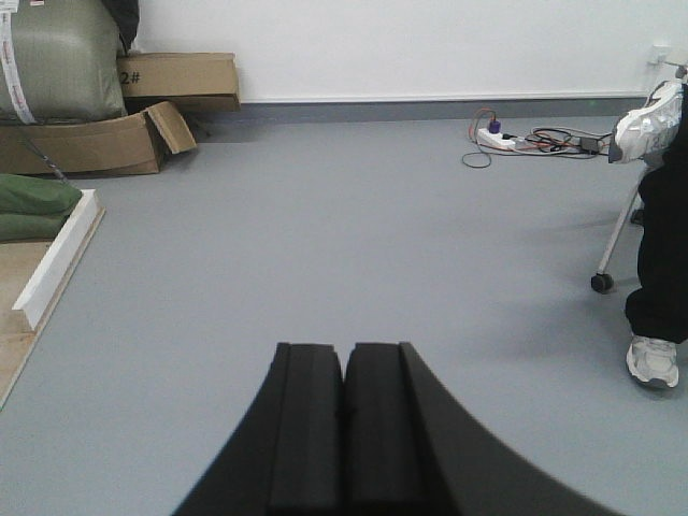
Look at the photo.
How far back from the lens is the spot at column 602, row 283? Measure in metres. 1.60 m
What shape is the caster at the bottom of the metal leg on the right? Round, like a small wheel
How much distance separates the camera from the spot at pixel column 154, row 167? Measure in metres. 2.24 m
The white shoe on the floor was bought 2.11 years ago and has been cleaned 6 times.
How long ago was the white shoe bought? 2.11 years ago
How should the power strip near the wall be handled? Keep it dry and unplug it from the wall before moving it or sorting out its cables.
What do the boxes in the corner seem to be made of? They seem to be made of brown cardboard.
